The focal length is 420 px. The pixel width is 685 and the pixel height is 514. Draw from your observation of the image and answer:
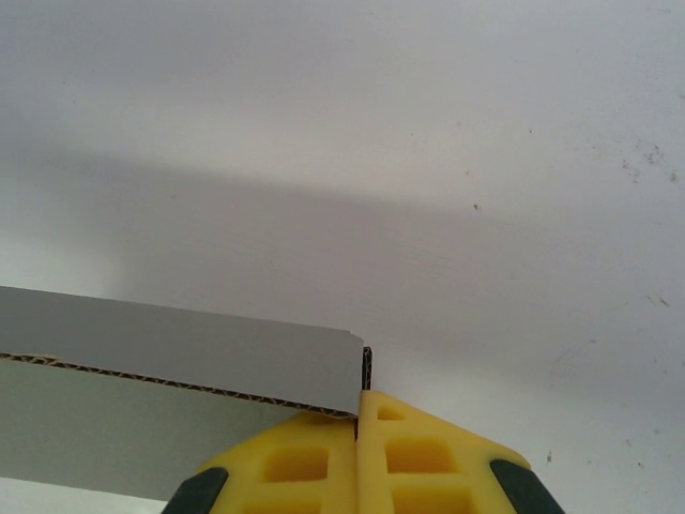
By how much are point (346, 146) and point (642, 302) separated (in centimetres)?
17.3

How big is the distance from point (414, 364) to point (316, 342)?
0.392ft

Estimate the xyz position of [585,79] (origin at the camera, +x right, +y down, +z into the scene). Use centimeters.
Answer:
(14.0, -10.2, 23.9)

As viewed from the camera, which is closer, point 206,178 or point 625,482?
point 625,482

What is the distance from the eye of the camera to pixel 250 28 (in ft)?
0.869

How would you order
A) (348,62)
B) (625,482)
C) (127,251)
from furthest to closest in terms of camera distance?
1. (348,62)
2. (127,251)
3. (625,482)

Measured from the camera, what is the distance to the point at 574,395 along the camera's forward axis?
0.195m

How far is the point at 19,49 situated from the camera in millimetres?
273

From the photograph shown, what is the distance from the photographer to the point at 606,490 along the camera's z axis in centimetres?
18.4

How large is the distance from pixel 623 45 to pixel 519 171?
10.5 cm

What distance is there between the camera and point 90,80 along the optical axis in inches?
10.33

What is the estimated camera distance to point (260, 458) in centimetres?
6.7

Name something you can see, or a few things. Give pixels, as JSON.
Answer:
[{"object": "box", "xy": [161, 364]}]

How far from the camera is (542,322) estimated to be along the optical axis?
0.205 metres

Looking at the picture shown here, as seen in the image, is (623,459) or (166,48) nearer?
(623,459)

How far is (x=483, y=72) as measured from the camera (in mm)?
245

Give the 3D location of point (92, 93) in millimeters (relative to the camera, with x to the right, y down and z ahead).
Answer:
(-158, -102, 260)

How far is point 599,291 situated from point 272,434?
193 mm
